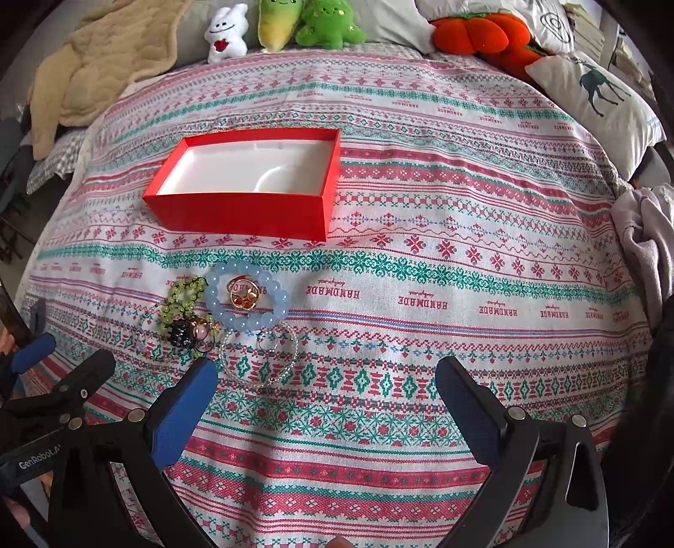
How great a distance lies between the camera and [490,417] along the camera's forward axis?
0.062 meters

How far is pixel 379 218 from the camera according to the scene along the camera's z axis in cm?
24.0

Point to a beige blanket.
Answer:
[97, 68]

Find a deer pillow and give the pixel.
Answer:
(597, 100)

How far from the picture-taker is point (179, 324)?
0.621 feet

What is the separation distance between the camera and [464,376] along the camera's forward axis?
8.4cm

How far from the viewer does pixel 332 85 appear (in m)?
0.325

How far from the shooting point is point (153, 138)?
0.300 meters

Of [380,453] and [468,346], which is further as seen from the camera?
[468,346]

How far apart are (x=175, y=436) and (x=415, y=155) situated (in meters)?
0.321

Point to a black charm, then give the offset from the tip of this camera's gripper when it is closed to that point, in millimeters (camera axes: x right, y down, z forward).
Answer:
(180,331), offset (-125, 2, 59)

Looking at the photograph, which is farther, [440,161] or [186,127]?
[186,127]

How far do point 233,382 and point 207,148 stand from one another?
0.245 meters

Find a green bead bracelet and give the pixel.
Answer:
[183, 302]

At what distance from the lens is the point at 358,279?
8.08 inches

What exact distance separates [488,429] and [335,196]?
9.29 inches

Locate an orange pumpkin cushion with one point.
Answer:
[476, 31]

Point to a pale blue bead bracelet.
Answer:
[247, 302]

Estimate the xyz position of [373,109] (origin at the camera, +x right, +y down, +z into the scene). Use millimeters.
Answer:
(63, -257, 313)

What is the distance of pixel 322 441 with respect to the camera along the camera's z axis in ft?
0.488

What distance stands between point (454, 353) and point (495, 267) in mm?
94

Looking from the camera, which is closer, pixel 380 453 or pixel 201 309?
pixel 380 453

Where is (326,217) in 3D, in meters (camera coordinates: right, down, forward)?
(-0.003, -0.056, 0.212)
